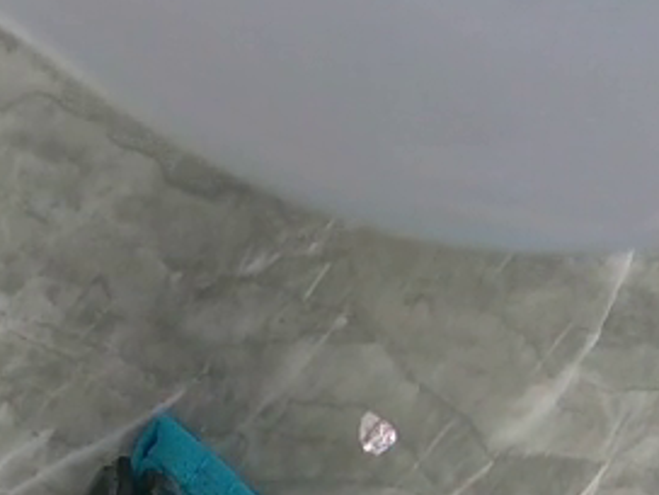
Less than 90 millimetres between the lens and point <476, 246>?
No.
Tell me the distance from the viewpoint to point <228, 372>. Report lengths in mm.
Point <228, 372> sits about 149 millimetres away.
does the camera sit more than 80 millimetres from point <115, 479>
Yes.
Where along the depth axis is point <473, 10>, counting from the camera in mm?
It's 152 millimetres away.
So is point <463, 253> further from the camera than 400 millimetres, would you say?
No.
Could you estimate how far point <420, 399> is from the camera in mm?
The depth is 160 millimetres.
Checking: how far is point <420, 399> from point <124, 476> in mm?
The distance is about 52 millimetres.
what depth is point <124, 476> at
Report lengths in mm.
136 millimetres from the camera.
